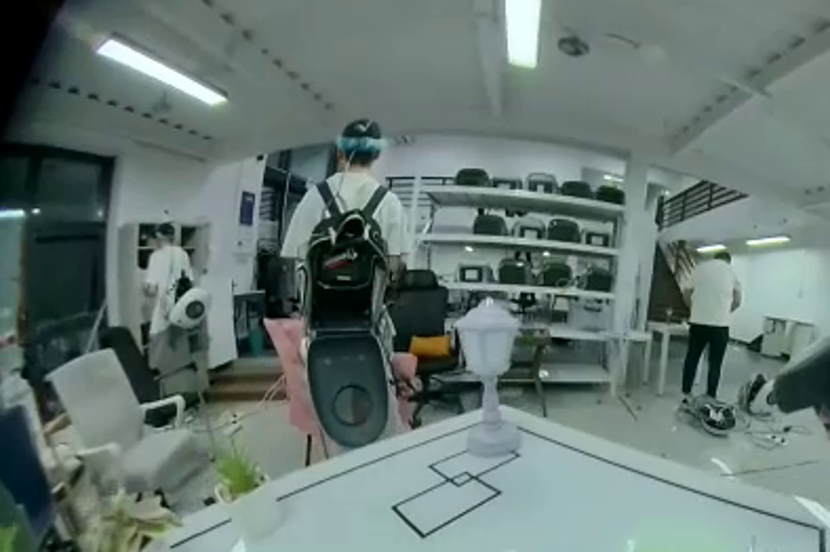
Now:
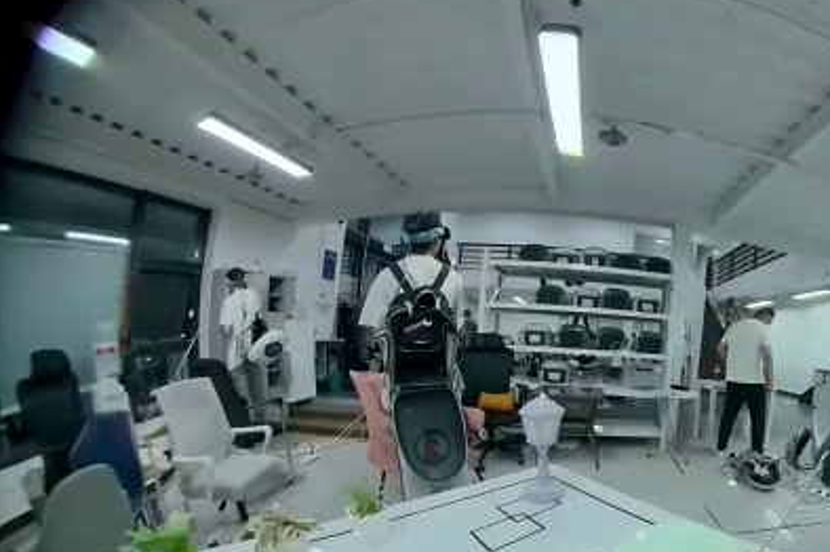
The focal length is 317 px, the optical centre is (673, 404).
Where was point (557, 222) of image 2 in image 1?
[498, 147]
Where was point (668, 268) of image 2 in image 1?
[621, 199]
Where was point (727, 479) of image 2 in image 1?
[682, 424]
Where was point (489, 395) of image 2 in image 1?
[422, 338]
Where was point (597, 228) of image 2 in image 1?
[542, 156]
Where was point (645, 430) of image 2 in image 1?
[594, 375]
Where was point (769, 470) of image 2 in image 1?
[725, 416]
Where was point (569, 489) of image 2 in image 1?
[526, 436]
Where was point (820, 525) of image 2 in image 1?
[777, 470]
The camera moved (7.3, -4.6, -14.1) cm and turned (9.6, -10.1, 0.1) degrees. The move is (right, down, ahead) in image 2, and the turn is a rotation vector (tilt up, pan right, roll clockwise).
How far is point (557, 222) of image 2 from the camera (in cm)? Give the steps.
Same point in image 1: (498, 147)
Lens distortion: too large to triangulate
Estimated depth ≈ 582.9 cm
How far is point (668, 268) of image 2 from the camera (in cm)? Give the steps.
Same point in image 1: (621, 199)
Lens distortion: too large to triangulate
Estimated depth ≈ 345.8 cm
